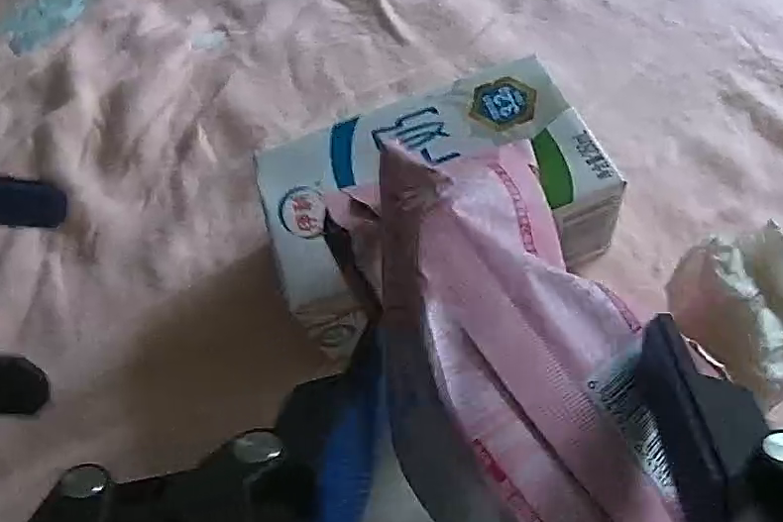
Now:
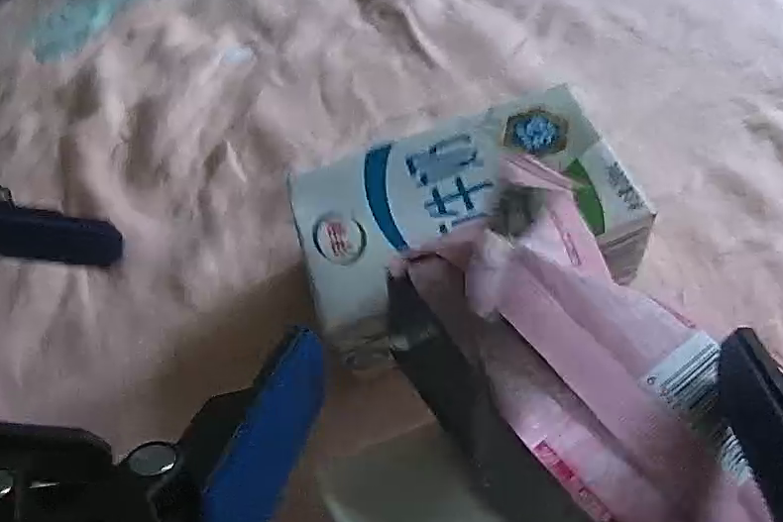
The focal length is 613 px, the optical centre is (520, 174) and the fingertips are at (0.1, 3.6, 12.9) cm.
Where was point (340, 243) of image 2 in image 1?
[305, 217]
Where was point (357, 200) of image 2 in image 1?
[322, 174]
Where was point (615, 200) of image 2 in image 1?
[585, 168]
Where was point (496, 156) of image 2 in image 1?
[462, 126]
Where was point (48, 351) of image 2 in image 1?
[23, 338]
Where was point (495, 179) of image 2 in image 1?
[461, 150]
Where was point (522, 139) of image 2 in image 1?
[489, 109]
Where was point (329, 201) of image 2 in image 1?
[295, 177]
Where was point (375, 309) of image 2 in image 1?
[340, 286]
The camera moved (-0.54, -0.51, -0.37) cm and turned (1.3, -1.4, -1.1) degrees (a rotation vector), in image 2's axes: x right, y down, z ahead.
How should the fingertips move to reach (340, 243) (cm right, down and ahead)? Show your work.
Match in image 1: (305, 217)
Lens distortion: too large to triangulate
Depth ≈ 18.2 cm
Right of the camera ≈ -5.5 cm
Down from the camera ≈ 2.1 cm
Offset = (right, down, depth) - fingertips = (-5.5, 2.1, 18.2) - (0.1, 3.6, 12.9) = (-5.6, -1.5, 5.3) cm
Between the fingers? no
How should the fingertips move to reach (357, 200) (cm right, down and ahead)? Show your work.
Match in image 1: (322, 174)
Lens distortion: too large to triangulate
Depth ≈ 19.2 cm
Right of the camera = (x - centre x) * depth / focal length = (357 - 520) * 19.2 / 613 = -5.1 cm
Down from the camera = (y - centre y) * depth / focal length = (200 - 174) * 19.2 / 613 = 0.8 cm
Offset = (right, down, depth) - fingertips = (-5.1, 0.8, 19.2) - (0.1, 3.6, 12.9) = (-5.2, -2.8, 6.3) cm
Between the fingers? no
